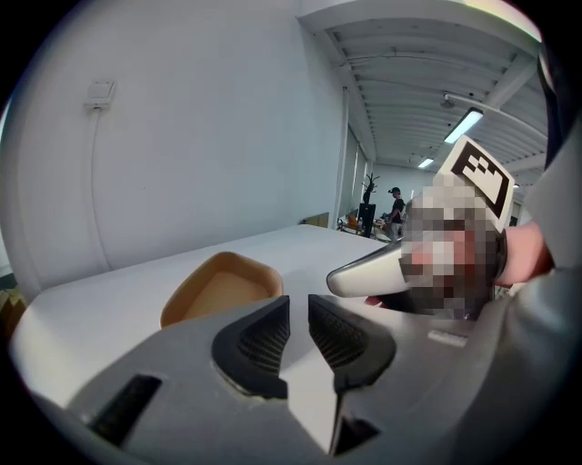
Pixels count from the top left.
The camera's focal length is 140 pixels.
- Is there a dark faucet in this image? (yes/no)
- no
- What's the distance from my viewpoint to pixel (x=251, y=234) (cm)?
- 68.4 centimetres
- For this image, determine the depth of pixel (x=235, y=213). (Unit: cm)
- 58.2 centimetres
